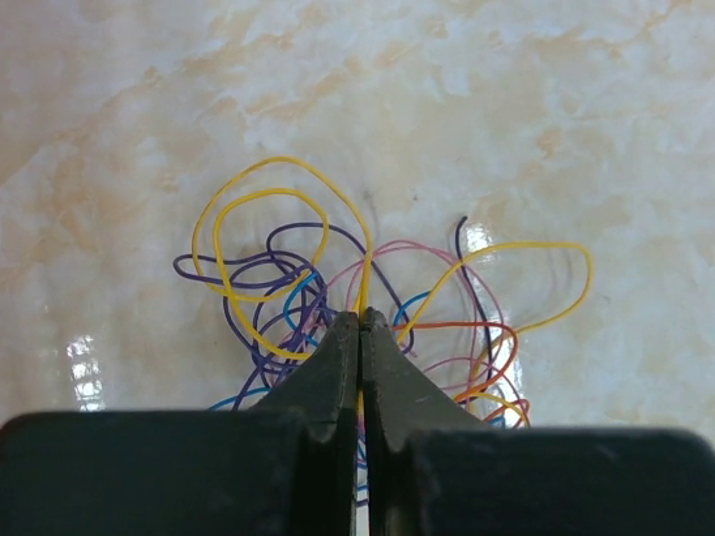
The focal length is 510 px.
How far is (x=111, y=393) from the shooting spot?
227 mm

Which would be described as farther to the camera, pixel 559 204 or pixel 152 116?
pixel 559 204

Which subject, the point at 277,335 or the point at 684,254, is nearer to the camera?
the point at 277,335

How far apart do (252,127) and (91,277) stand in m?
0.099

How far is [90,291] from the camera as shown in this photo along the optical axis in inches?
8.93

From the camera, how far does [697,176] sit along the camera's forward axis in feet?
0.853

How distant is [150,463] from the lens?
1.28 inches

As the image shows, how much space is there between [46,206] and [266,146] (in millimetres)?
102

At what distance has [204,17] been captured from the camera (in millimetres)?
234

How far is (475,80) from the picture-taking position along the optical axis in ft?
0.814

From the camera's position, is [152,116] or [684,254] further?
[684,254]

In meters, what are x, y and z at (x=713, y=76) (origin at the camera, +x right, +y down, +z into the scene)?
(0.187, -0.101, 0.262)

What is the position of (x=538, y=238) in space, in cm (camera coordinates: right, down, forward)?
(8.9, -1.5, 25.0)

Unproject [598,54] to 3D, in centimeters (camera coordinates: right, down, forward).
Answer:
(12.3, -10.9, 25.5)

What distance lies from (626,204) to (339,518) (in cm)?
24.7

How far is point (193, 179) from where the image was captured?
0.763 ft

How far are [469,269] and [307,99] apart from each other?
11.2cm

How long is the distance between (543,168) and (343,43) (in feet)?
0.378

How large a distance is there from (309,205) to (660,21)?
0.677 feet

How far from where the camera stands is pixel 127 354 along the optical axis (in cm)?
22.8

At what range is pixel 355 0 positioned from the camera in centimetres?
24.2
